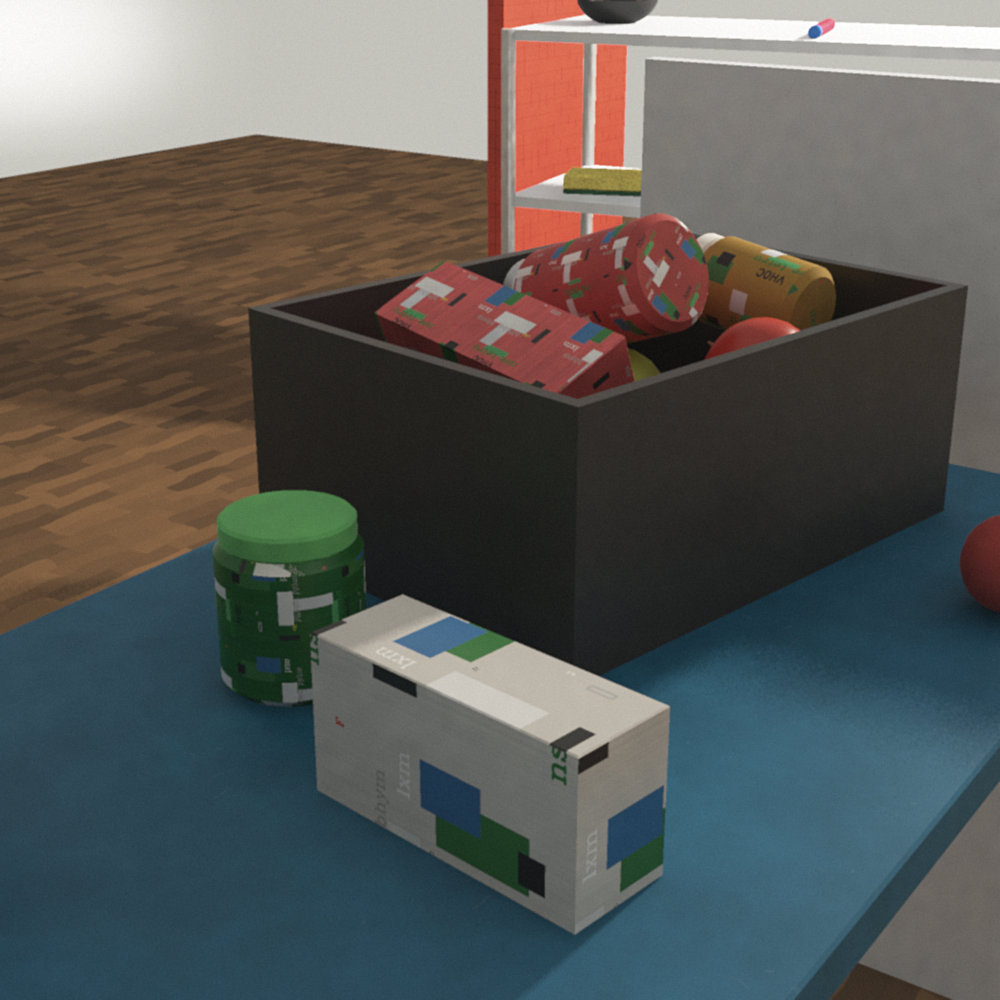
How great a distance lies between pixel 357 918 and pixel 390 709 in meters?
0.097

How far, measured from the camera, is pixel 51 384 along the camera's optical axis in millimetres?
3569

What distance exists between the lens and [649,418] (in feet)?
2.946

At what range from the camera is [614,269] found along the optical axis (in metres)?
1.068

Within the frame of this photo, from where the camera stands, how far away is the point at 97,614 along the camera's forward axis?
1006mm

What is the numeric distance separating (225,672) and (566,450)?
0.232 m

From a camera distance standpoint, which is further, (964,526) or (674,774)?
(964,526)

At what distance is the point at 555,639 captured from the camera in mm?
913

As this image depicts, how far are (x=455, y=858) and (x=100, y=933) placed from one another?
0.535 feet

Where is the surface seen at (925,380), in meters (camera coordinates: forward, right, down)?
(1.105, 0.297, -0.083)

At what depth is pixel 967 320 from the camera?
138.0cm

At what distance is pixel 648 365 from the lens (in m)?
1.110

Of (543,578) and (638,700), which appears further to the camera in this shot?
(543,578)

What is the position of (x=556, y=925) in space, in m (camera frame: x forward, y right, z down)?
(0.705, 0.025, 0.189)

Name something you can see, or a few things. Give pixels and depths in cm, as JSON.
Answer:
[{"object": "box", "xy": [492, 757], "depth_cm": 70.5}]

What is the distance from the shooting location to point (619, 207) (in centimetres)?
206.4

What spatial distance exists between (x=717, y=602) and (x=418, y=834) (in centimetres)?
31.0

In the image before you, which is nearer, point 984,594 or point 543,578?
point 543,578
